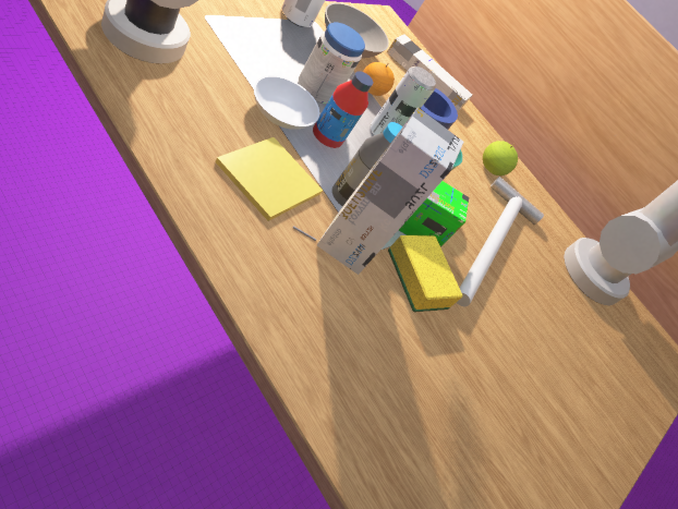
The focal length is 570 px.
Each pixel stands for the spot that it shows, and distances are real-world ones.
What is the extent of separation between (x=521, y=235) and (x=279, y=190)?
0.478m

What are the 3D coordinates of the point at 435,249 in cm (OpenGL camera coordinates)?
(14.0, 0.8, -81.8)

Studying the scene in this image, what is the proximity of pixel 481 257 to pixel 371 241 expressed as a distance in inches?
9.63

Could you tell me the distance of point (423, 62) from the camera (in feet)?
3.749

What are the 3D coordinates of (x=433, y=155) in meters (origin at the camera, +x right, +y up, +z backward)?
(0.104, 0.110, -0.618)

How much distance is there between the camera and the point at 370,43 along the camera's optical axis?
1.126 metres

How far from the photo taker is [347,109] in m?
0.840

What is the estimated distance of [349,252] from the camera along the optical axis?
74.8 centimetres

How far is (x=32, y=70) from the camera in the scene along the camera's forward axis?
66.48 inches

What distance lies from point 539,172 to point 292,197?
752mm

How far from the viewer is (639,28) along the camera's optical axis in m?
1.070

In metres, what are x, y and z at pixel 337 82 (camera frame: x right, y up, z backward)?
(-0.003, 0.281, -0.917)

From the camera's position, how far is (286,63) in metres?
0.974

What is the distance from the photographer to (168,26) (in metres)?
0.807

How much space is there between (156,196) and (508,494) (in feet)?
1.814

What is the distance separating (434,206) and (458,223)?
4.6cm

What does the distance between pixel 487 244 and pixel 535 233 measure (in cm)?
18.0

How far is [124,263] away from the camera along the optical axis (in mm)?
1474
